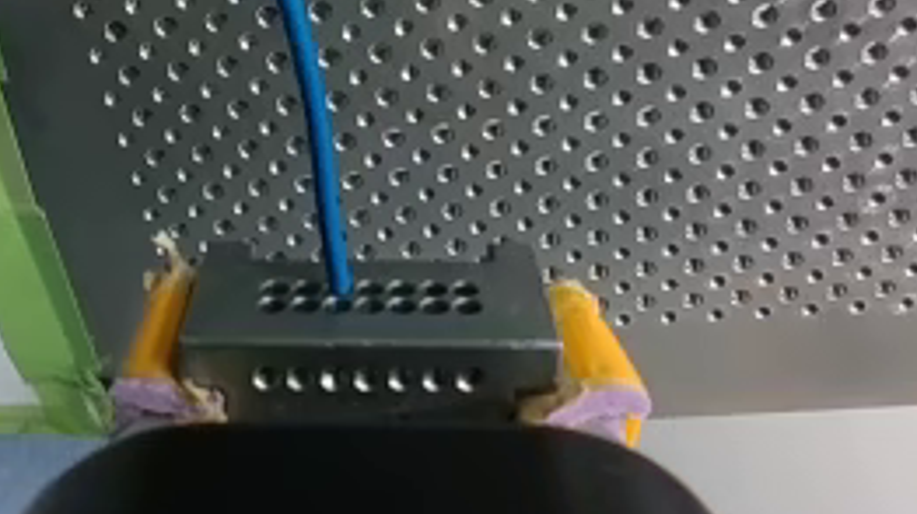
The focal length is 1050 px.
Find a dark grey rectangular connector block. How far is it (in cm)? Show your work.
Pixel: (432, 344)
Edge pixels: (183, 332), (554, 332)
Apparent span = 554 − 183 = 371 px
True span ≈ 4.4 cm
Depth = focal length × true span / apparent span = 1050 × 4.4 / 371 = 12.5 cm
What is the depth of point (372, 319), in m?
0.126
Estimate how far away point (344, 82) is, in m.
0.411
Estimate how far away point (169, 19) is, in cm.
40.1
